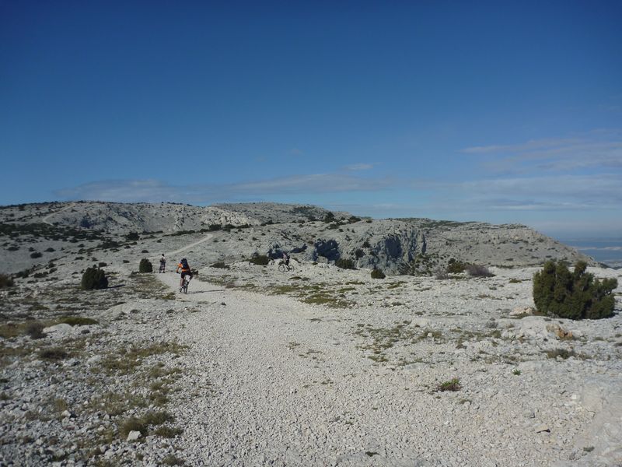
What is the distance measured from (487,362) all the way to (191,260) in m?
51.3

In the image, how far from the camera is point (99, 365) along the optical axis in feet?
43.7

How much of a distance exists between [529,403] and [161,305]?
848 inches

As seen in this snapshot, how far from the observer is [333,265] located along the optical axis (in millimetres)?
60781

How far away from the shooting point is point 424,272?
79.8 m

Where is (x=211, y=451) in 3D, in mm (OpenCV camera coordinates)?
(-2059, 4529, 8234)

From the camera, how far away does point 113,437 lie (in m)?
8.66

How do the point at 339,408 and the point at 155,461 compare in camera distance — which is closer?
the point at 155,461

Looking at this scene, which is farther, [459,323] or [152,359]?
[459,323]

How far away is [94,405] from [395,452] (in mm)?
7658

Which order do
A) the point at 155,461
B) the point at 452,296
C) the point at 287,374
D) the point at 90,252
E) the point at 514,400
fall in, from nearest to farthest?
the point at 155,461, the point at 514,400, the point at 287,374, the point at 452,296, the point at 90,252

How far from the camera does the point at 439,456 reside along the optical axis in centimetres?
809

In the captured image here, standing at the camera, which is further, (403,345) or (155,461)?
(403,345)

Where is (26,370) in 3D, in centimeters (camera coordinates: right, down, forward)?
(-899, 433, 1251)

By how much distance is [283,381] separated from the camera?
40.1 ft

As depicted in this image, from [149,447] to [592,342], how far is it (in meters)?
14.7

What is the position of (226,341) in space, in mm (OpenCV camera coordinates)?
(-3614, 4613, 16984)

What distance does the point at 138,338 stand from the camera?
17.1m

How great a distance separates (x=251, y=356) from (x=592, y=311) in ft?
51.6

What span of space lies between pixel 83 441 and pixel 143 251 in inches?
2441

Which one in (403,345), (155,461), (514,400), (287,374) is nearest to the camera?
(155,461)

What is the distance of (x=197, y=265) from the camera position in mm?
55938

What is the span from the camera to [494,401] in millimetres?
10070
